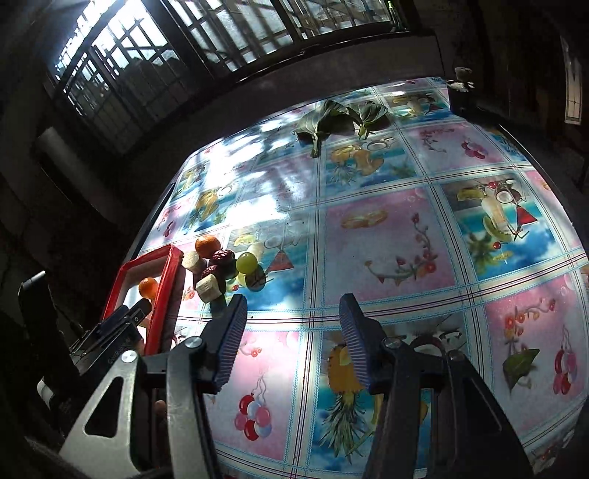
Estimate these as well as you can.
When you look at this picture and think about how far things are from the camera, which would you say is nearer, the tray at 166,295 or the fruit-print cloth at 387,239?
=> the fruit-print cloth
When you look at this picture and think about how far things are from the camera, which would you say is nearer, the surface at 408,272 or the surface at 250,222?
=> the surface at 408,272
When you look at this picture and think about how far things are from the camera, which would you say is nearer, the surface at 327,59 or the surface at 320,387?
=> the surface at 320,387
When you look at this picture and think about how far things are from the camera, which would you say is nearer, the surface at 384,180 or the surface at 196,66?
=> the surface at 384,180
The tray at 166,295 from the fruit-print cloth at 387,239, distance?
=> roughly 29.7 cm
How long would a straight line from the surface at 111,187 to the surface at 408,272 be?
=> roughly 221.4 cm
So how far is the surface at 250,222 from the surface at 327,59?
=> roughly 117.0 cm
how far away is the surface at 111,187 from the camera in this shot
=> roughly 149.3 cm
